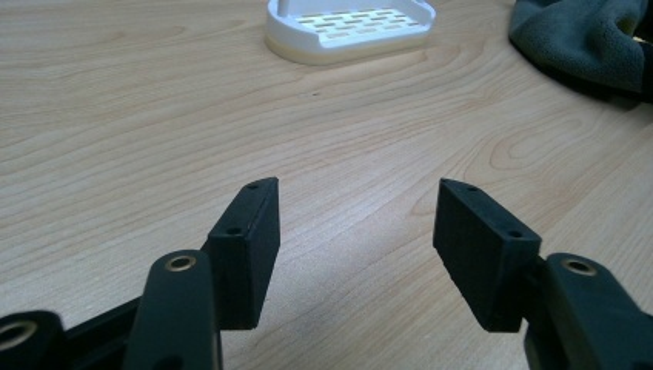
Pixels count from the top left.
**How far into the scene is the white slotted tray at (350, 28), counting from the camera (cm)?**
28.5 centimeters.

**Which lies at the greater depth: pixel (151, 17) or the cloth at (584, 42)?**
The cloth at (584, 42).

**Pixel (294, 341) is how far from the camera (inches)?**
4.8 inches.

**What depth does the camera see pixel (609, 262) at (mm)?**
173 millimeters.

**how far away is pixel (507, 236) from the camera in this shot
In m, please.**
0.070 meters.

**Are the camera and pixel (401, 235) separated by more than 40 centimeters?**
No.

